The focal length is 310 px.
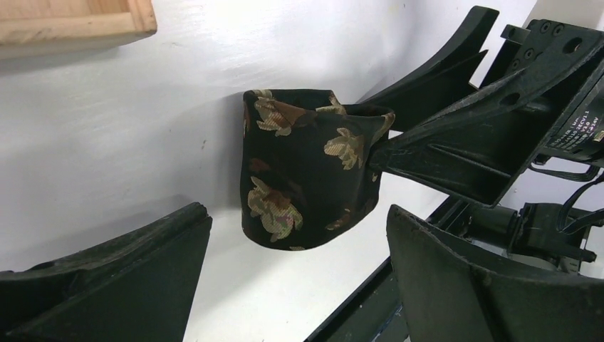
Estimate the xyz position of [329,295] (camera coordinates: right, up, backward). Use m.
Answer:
(0.021, -0.108, -0.277)

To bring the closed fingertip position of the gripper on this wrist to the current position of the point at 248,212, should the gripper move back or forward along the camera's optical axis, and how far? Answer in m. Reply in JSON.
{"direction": "forward", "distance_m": 0.020}

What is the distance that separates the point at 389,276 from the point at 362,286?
0.184 ft

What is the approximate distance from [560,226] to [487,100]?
0.327 meters

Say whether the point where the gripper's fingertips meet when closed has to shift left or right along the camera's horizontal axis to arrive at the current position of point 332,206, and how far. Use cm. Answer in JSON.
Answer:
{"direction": "right", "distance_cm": 1.9}

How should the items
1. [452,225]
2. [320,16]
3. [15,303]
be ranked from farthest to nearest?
1. [452,225]
2. [320,16]
3. [15,303]

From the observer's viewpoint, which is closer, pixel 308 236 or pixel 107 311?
pixel 107 311

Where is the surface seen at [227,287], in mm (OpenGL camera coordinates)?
(-50, -72, -196)

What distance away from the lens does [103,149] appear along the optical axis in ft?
0.440

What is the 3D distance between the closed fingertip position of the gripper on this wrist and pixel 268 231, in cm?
2.8

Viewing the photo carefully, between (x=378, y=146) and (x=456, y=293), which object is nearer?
(x=456, y=293)

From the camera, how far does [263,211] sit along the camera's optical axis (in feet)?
0.547

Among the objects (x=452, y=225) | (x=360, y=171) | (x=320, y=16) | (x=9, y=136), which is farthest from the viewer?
(x=452, y=225)

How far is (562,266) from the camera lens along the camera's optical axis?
0.380 m

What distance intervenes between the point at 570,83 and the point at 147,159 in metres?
0.216

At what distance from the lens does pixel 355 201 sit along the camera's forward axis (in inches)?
7.09

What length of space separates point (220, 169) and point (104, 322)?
0.359 ft

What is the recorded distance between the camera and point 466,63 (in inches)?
8.73

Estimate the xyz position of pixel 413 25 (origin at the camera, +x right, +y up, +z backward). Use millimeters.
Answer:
(98, 137, -281)

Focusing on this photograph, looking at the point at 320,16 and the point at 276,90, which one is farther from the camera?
the point at 320,16

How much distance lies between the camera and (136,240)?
9.6 centimetres

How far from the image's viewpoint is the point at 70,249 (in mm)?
133

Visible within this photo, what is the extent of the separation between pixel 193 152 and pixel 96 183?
0.150 feet

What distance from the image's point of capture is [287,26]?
0.187 metres

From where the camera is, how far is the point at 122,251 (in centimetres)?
8.6

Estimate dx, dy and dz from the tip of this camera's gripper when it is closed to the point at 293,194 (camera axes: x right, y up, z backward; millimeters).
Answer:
(-2, 6, -14)

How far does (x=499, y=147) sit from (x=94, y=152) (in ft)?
0.698
